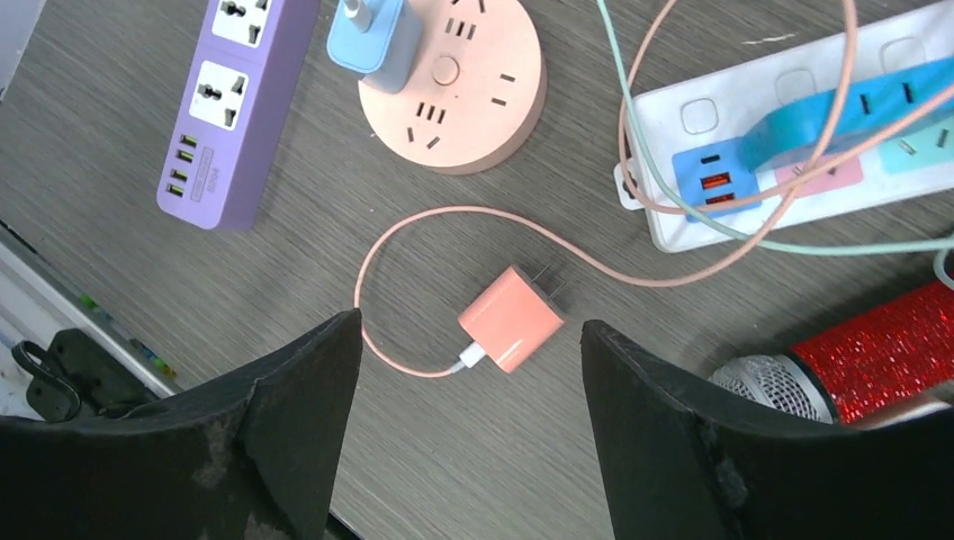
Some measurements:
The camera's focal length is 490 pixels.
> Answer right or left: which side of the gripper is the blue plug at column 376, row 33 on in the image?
left
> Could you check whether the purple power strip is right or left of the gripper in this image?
left
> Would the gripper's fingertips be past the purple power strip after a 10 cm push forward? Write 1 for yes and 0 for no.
0
